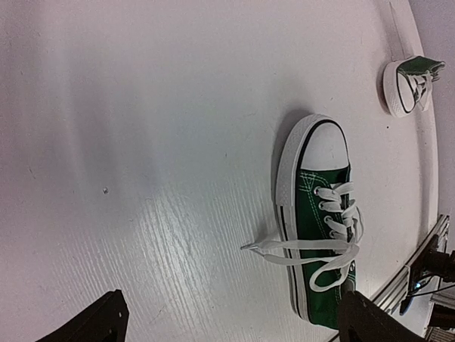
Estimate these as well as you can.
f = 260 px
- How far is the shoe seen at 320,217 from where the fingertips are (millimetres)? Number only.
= 181
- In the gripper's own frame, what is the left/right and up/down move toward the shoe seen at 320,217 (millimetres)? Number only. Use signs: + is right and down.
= 86, 59
